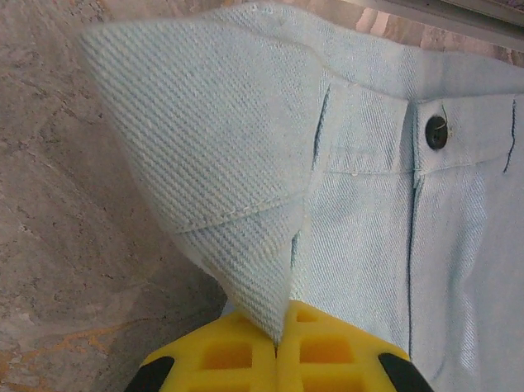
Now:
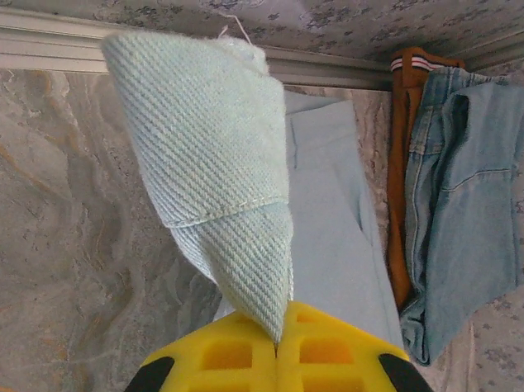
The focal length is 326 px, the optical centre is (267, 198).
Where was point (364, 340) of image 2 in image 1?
on the gripper
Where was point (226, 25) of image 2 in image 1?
out of view
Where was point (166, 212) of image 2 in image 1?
moved
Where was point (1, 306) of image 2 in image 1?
[121, 321]
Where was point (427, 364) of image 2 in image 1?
out of view
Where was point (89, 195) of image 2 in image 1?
hidden
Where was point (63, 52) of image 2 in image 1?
out of view
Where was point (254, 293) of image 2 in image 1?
moved
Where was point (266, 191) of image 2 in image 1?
moved
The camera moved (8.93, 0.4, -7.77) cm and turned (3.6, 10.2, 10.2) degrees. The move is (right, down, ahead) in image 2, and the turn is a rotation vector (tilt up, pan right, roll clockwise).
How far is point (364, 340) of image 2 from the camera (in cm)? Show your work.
Match in image 1: it moves with the camera, so can't triangulate
Depth by eye ≈ 6.8 cm
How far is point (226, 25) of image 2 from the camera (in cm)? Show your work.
Match in image 1: out of view, so can't triangulate
Depth by eye ≈ 30.5 cm
